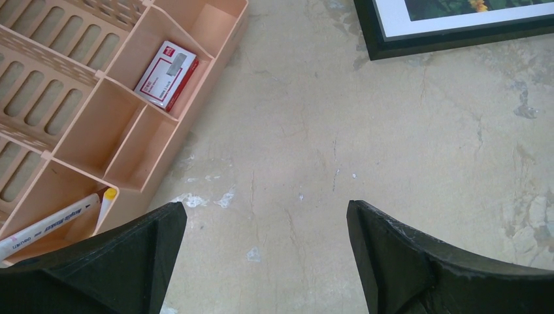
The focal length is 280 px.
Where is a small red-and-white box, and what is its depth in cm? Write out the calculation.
Pixel: (174, 65)
Opposite edges: (150, 64), (184, 85)
Size in pixels = sqrt((184 - 150)^2 + (85 - 64)^2) = 40 px
Actual size: about 4.1 cm
Depth = focal length * actual size / size in pixels = 280 * 4.1 / 40 = 28.7 cm
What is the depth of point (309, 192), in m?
0.335
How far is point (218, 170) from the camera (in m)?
0.327
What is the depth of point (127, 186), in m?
0.261
